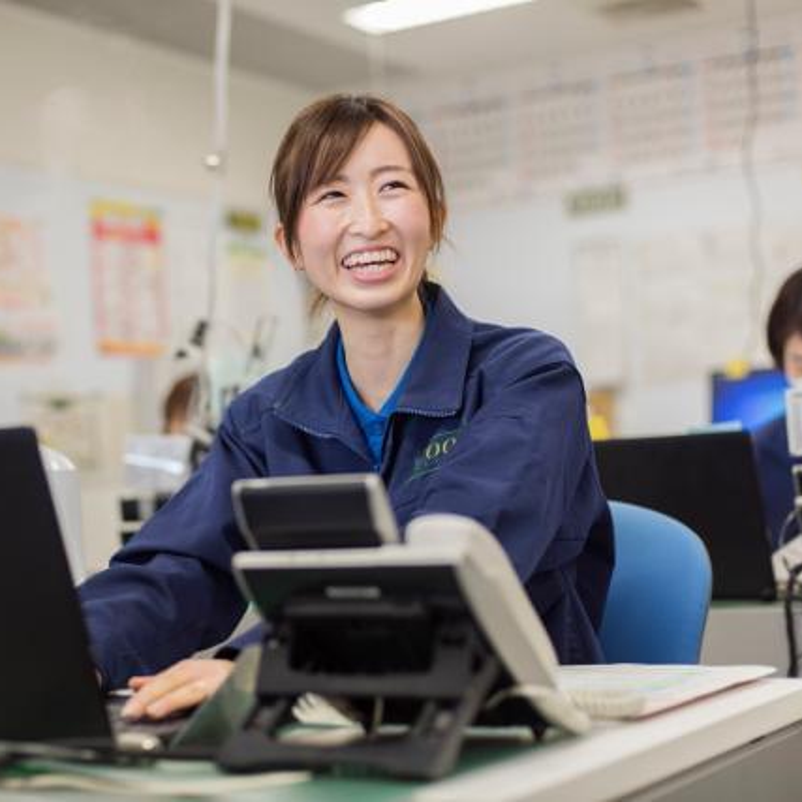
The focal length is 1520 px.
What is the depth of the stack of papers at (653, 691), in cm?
134.8
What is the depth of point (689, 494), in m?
2.445
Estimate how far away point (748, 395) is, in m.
3.709
